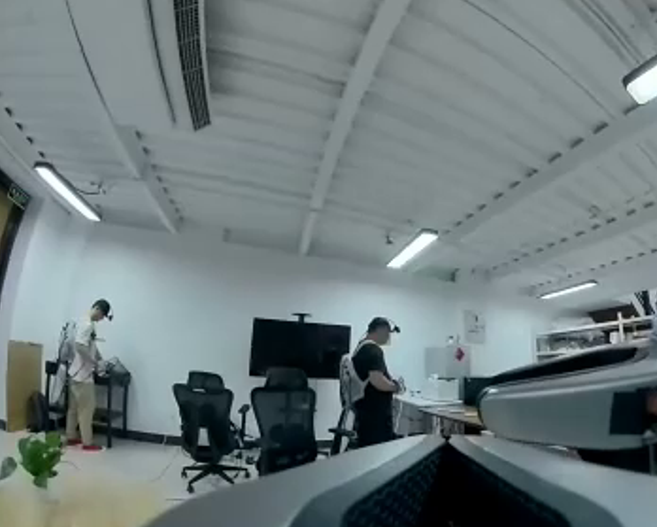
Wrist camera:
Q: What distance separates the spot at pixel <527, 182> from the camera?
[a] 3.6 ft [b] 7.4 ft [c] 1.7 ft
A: b
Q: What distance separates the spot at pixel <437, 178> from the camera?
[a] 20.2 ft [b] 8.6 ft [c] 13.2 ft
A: b
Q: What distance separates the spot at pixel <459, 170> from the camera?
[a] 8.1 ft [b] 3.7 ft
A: a
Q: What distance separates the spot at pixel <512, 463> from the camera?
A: 0.2 ft
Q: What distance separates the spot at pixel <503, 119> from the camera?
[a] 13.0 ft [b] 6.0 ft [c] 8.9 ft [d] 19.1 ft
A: b
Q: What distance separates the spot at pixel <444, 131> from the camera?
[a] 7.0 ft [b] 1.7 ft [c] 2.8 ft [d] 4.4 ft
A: a
